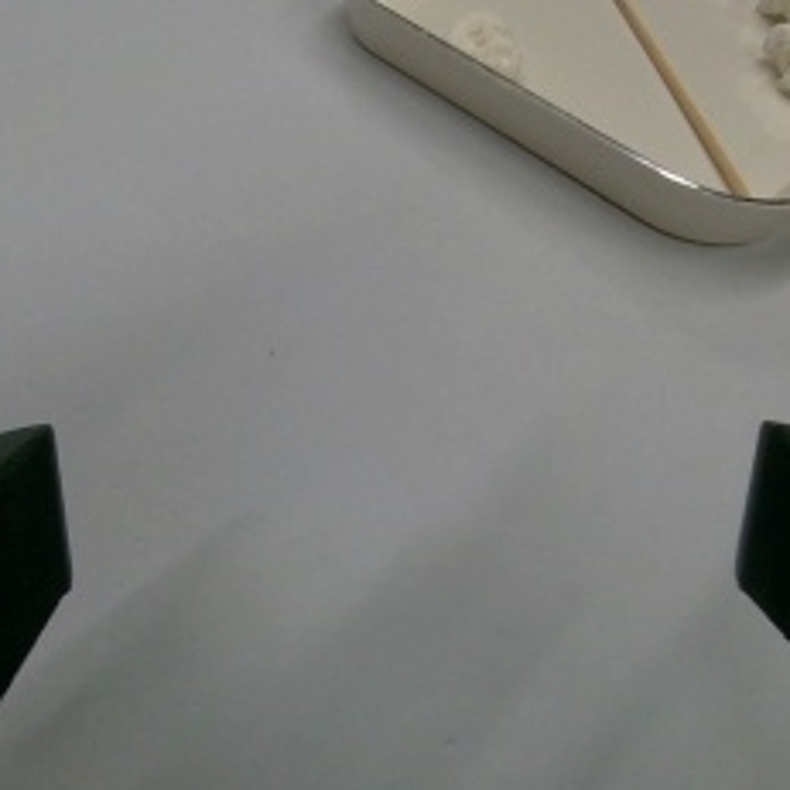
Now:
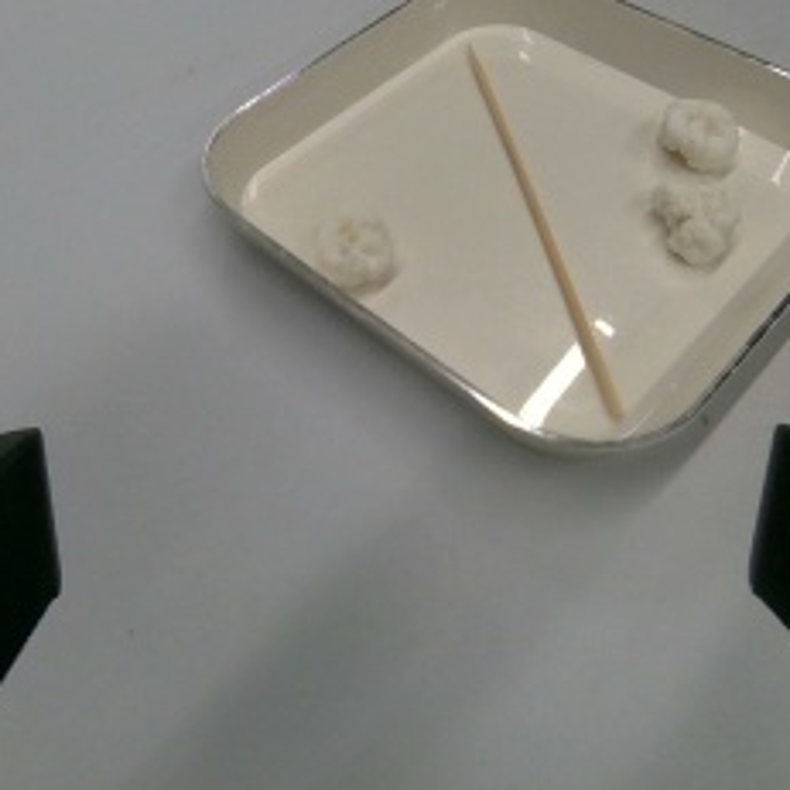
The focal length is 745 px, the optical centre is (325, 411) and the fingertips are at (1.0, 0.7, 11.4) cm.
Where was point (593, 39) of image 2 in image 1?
out of view
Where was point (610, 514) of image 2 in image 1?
[734, 299]
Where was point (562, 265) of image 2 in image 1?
[682, 91]
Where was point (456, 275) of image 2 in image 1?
[579, 89]
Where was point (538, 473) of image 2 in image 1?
[670, 251]
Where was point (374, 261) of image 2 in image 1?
[506, 61]
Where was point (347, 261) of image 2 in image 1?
[484, 52]
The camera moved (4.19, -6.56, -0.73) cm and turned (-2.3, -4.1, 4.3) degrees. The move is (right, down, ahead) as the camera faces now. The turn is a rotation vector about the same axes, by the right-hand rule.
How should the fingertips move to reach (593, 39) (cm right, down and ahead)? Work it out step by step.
Same point in image 1: out of view, so can't triangulate
Depth by eye ≈ 24.8 cm
Right of the camera = (x - centre x) · depth / focal length = (593 - 325) · 24.8 / 745 = 8.9 cm
Down from the camera = (y - centre y) · depth / focal length = (39 - 411) · 24.8 / 745 = -12.4 cm
From the fingertips = (right, down, depth) - fingertips = (8.9, -12.4, 24.8) - (1.0, 0.7, 11.4) = (7.9, -13.1, 13.4) cm
Between the fingers? no
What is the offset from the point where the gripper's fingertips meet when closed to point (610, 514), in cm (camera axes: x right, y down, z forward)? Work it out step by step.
Same point in image 1: (734, 299)
Lens distortion: small
Without the rotation = (734, 299) rotated by (2.3, 4.1, -4.3) degrees = (799, 229)
Parallax in y = 229 - 514 = -285 px
Pixels from centre = 229 - 411 = -182 px
Depth = (focal length · move down - pixels from centre · move ahead) / parallax = (745 · (-6.56) - (-182) · (-0.73)) / (-285) = (-4887.2 - 132.86) / (-285) = -5020.06 / (-285) = 17.6 cm
Right of the camera = (x - centre x) · depth / focal length = (610 - 325) · 17.6 / 745 = 6.7 cm
Down from the camera = (y - centre y) · depth / focal length = (514 - 411) · 17.6 / 745 = 2.4 cm
From the fingertips = (right, down, depth) - fingertips = (6.7, 2.4, 17.6) - (1.0, 0.7, 11.4) = (5.7, 1.7, 6.2) cm
Between the fingers? no
